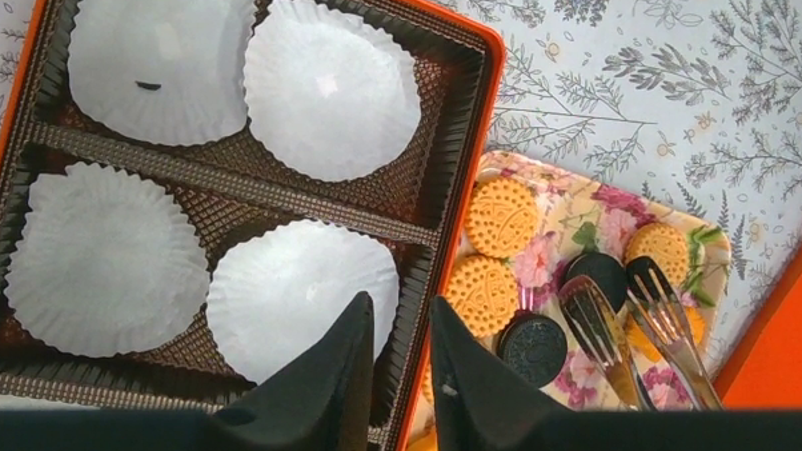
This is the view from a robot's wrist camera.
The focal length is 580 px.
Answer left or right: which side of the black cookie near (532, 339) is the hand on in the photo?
left

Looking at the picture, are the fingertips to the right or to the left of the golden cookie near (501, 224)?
left

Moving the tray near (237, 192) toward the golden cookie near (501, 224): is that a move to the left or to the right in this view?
right

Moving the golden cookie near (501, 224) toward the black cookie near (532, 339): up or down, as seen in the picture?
down

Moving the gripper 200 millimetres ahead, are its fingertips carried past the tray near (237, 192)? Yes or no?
Yes

